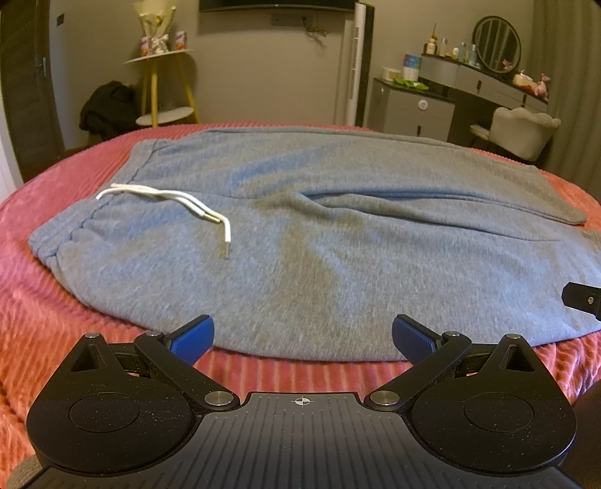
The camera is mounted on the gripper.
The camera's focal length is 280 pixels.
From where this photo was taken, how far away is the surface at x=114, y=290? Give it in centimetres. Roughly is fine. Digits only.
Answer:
23
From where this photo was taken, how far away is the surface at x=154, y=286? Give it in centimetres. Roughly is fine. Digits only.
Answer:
25
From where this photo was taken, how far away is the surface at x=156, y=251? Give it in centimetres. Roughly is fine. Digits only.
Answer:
28
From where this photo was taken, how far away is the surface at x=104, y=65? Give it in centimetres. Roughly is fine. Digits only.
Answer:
143
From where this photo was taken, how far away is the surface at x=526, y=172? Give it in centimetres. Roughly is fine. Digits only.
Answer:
55
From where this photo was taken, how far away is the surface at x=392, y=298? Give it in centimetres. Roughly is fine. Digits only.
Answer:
26
